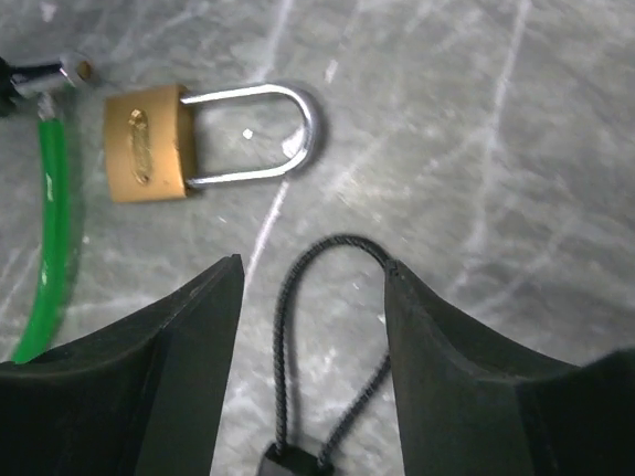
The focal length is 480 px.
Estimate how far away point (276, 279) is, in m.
0.235
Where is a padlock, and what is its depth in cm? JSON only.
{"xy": [149, 117], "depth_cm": 23.8}
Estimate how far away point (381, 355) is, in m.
0.219
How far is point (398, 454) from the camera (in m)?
0.217
